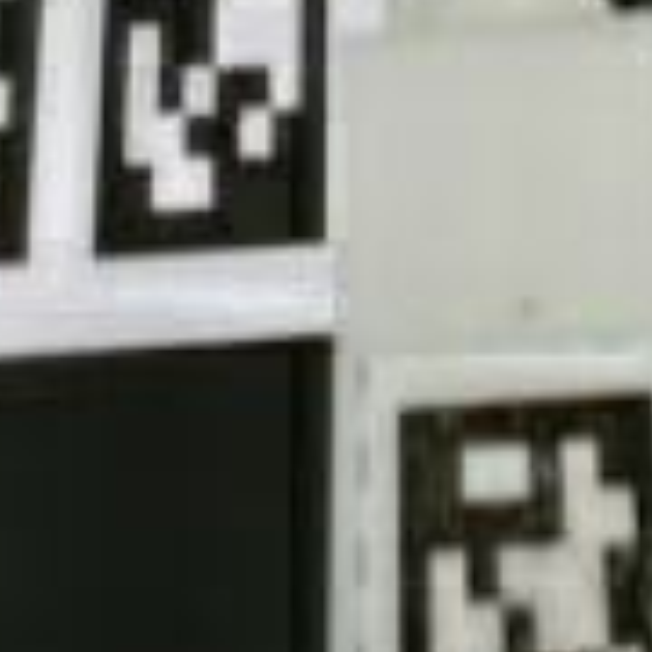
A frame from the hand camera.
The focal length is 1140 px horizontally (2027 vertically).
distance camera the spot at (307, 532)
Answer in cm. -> 22.2 centimeters
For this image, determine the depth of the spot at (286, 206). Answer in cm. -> 23.5 centimeters
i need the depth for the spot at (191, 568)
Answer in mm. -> 223 millimeters
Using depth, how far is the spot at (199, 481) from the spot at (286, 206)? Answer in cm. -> 3.6 centimeters
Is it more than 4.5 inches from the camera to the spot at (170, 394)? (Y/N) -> Y
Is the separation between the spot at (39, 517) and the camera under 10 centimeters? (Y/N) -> N
